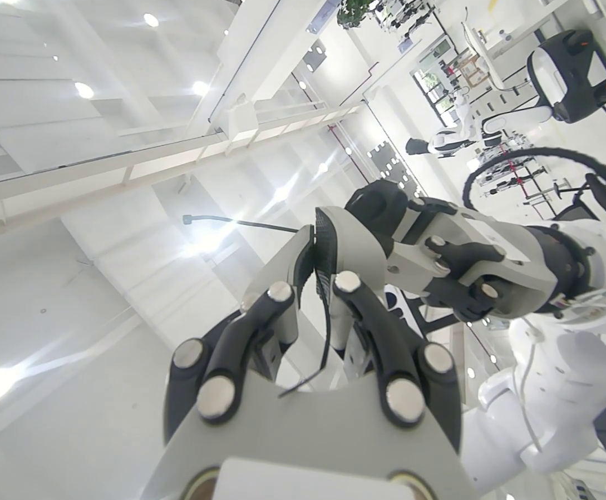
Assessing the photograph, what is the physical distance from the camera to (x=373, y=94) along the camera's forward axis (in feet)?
26.333

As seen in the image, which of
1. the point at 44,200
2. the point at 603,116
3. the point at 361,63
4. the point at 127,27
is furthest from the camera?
the point at 361,63

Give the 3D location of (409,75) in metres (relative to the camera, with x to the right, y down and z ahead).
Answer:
(3.417, -5.624, 7.198)

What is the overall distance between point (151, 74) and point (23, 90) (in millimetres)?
2384

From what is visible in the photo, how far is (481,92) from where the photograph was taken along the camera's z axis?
2193mm

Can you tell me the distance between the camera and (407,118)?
25.630 ft

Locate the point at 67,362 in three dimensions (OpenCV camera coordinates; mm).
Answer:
(-4189, 1950, 4859)

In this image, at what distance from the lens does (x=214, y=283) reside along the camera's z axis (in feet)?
20.547

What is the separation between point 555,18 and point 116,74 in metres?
7.127

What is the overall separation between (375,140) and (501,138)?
7.087m

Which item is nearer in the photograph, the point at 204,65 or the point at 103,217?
the point at 103,217

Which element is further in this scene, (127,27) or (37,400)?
(127,27)

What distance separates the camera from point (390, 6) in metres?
5.925

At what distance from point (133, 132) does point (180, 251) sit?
2768 mm

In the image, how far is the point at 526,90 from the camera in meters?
2.199

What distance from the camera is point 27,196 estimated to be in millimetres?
3608

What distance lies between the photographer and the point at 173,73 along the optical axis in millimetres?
5910

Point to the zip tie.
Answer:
[246,222]
